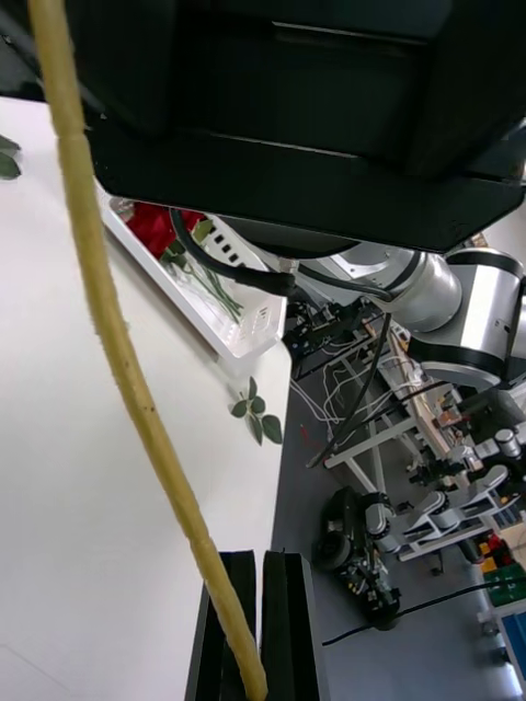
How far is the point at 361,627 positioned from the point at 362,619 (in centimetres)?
7.4

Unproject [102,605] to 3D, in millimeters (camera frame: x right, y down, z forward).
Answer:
(-133, 214, 357)

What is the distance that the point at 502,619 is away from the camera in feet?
13.696

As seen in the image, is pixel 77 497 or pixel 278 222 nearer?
pixel 278 222

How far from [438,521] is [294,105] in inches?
99.05

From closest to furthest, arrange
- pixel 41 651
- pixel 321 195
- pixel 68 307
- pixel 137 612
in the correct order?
1. pixel 321 195
2. pixel 41 651
3. pixel 137 612
4. pixel 68 307

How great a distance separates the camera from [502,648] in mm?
4174

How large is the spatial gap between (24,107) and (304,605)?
0.823m

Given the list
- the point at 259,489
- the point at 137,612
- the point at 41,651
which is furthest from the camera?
the point at 259,489

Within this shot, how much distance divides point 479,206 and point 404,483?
3988mm

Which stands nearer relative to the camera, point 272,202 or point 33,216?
point 272,202

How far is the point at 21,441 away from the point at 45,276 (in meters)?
0.224

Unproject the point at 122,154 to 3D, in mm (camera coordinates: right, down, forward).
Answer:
(-36, -51, 111)

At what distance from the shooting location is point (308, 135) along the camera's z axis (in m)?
0.101

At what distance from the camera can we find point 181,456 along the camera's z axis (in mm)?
545

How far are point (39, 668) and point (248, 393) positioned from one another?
539mm

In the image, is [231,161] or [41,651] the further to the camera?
[41,651]

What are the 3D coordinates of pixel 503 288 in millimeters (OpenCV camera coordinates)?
(225, -58, 396)

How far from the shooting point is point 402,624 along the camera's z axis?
2662 mm

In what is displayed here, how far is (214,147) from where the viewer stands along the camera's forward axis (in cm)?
10.7

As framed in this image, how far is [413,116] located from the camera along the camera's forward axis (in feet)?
0.316

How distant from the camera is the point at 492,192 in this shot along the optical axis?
10.1 cm

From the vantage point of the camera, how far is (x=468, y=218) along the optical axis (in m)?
0.104
